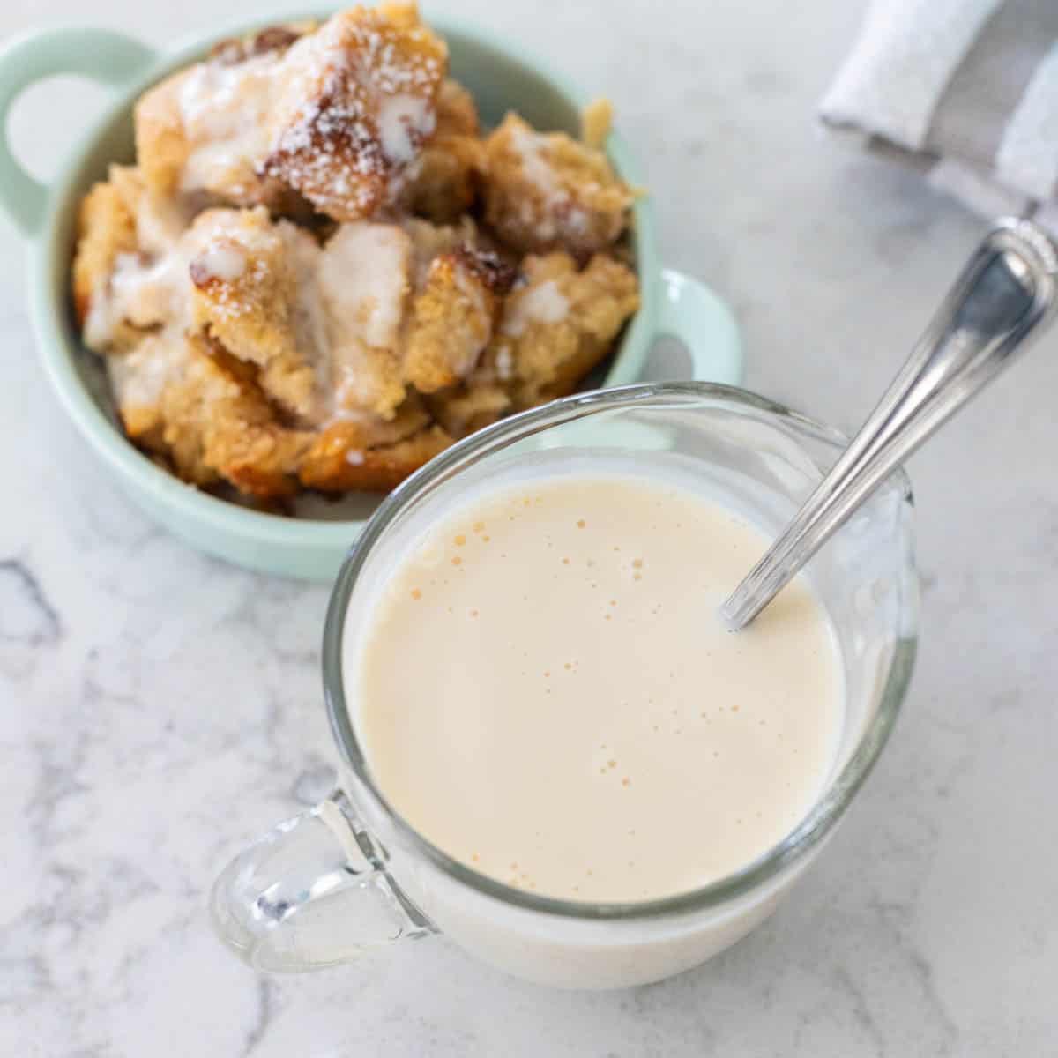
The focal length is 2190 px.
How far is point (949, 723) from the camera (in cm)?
41.2
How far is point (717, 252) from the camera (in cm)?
47.1
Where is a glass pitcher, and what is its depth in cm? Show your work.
Pixel: (512, 927)
Edge pixels: (253, 964), (845, 441)
Apparent size = √((845 - 253)² + (964 - 441)²) = 790 px
Physical size ≈ 12.8 cm
Distance from the camera = focal length · physical size / apparent size = 2190 · 12.8 / 790 = 35.5 cm
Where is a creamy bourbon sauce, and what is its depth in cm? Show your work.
Pixel: (594, 689)
Edge pixels: (349, 639), (836, 745)
Apparent size = √((836 - 349)² + (745 - 639)²) = 498 px
Physical size ≈ 8.0 cm
Distance from the camera = focal length · physical size / apparent size = 2190 · 8.0 / 498 = 35.2 cm
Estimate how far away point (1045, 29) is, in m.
0.442
